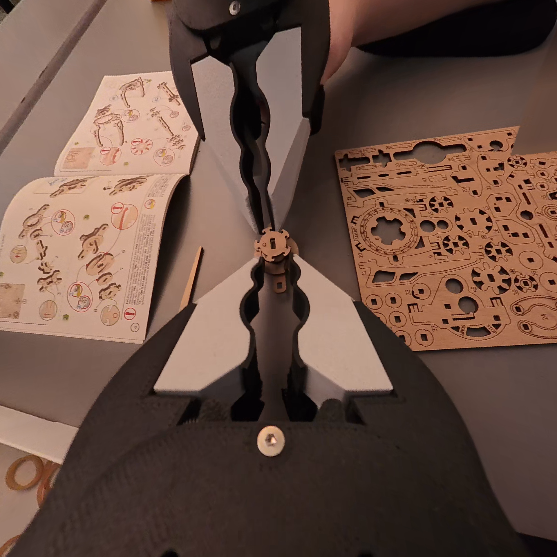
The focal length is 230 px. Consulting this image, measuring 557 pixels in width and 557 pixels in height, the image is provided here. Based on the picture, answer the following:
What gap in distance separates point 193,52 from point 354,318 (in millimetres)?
170

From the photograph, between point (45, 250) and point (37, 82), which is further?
point (37, 82)

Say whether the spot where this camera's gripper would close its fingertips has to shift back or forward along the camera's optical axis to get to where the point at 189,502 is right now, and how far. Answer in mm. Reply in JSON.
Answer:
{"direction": "back", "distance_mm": 111}

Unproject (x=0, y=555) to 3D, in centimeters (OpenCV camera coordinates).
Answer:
(-15.2, 15.1, 12.7)

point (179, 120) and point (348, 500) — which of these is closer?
point (348, 500)

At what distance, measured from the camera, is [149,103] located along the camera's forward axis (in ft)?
0.835

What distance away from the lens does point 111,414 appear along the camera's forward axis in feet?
0.193

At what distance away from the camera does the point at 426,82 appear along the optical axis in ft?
0.720

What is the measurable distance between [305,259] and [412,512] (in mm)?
142

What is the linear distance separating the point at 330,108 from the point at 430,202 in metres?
0.133

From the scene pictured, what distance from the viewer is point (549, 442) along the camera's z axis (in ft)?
0.393

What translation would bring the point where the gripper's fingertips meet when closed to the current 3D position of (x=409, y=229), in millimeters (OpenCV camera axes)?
(95, -21, 15)

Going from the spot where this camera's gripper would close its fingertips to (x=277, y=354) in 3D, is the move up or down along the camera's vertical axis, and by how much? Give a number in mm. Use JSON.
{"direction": "down", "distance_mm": 63}

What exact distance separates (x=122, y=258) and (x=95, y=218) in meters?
0.043

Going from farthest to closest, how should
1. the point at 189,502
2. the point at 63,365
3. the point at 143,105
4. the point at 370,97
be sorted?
the point at 143,105
the point at 370,97
the point at 63,365
the point at 189,502

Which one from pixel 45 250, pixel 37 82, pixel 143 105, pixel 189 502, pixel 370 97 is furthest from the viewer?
pixel 37 82

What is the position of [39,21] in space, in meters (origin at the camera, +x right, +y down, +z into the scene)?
(-0.366, -0.393, 0.358)

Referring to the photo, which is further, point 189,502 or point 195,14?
point 195,14

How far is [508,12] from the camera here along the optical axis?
21.2 centimetres

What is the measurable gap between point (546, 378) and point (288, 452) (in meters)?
0.168

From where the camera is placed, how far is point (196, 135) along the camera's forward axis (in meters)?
0.227

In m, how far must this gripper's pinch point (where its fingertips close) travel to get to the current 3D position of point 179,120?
0.197

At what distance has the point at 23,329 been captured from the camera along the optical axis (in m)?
0.175

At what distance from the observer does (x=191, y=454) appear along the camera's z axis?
0.048 meters

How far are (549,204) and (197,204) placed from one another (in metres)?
0.260

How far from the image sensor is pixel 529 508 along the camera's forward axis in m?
0.112

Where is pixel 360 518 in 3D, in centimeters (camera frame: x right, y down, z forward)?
(1.4, 4.1, 4.0)
